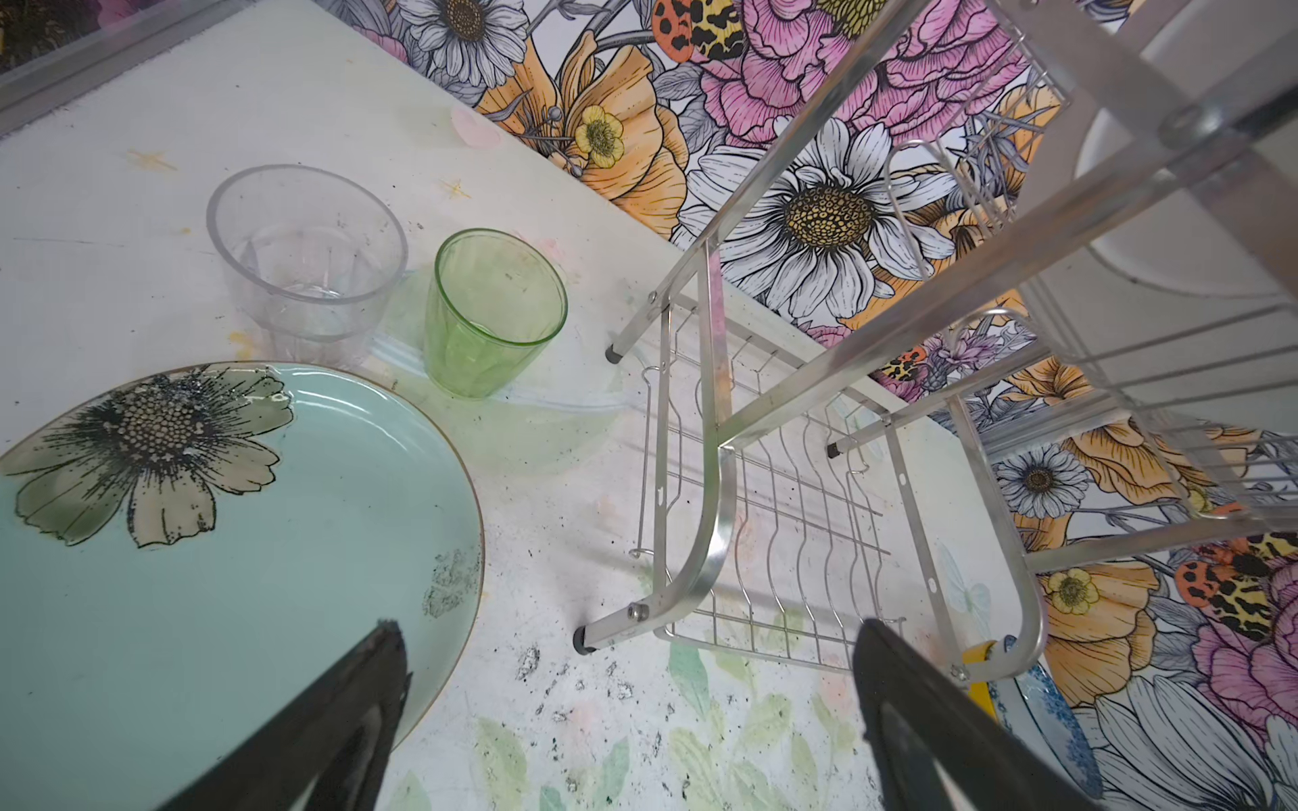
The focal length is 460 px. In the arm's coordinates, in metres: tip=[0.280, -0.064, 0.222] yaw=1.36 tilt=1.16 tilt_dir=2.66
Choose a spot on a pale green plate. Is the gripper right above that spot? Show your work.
Pale green plate: at (245, 561)
Spot straight below the gripper: (426, 703)
Gap right in the image ≈ -0.094 m
Gap up in the image ≈ 0.053 m
Image right, in the arm's axes = (cos(yaw), sin(yaw)) = (cos(1.36), sin(1.36)) = (0.209, 0.978)
Image up, in the arm's axes = (-sin(yaw), cos(yaw)) = (-0.978, 0.209)
Move = gap right × image right + gap up × image up = -0.094 × (0.209, 0.978) + 0.053 × (-0.978, 0.209) = (-0.071, -0.081) m
New position = tip + move = (0.280, -0.064) + (-0.071, -0.081) = (0.209, -0.145) m
Length of the move = √((-0.071)² + (-0.081)²) = 0.108 m
Lined up (within 0.02 m)? 0.108 ≥ 0.02, so no
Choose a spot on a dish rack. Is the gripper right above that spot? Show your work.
Dish rack: at (717, 492)
Spot straight below the gripper: (426, 703)
Gap right in the image ≈ 0.087 m
Gap up in the image ≈ 0.075 m
Image right, in the arm's axes = (cos(yaw), sin(yaw)) = (cos(1.36), sin(1.36)) = (0.209, 0.978)
Image up, in the arm's axes = (-sin(yaw), cos(yaw)) = (-0.978, 0.209)
Move = gap right × image right + gap up × image up = 0.087 × (0.209, 0.978) + 0.075 × (-0.978, 0.209) = (-0.055, 0.101) m
New position = tip + move = (0.280, -0.064) + (-0.055, 0.101) = (0.225, 0.037) m
Length of the move = √((-0.055)² + 0.101²) = 0.115 m
Lined up (within 0.02 m)? 0.115 ≥ 0.02, so no
